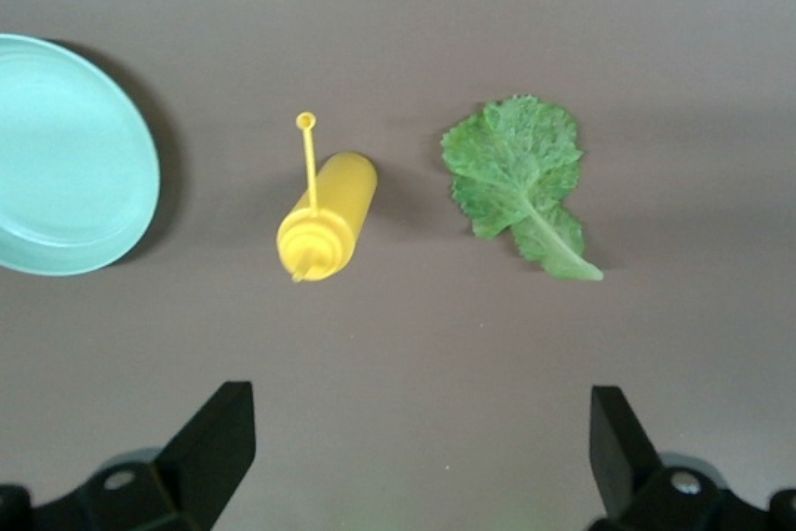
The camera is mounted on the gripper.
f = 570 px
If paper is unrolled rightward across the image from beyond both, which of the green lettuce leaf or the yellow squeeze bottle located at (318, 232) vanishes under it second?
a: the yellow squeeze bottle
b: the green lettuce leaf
b
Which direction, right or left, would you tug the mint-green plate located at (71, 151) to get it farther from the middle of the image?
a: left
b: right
a
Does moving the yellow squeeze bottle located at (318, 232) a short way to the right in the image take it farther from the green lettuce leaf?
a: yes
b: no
b
